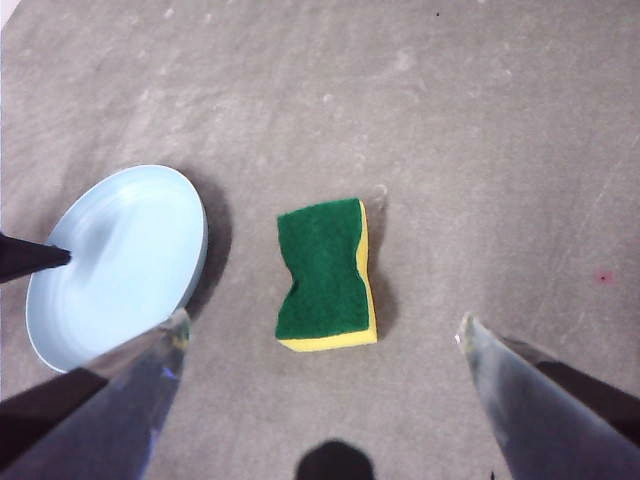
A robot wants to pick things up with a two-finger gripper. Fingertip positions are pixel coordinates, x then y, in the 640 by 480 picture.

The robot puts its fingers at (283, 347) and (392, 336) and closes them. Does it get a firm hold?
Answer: No

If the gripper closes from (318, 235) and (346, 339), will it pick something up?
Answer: No

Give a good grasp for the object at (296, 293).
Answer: [[283, 287], [384, 270]]

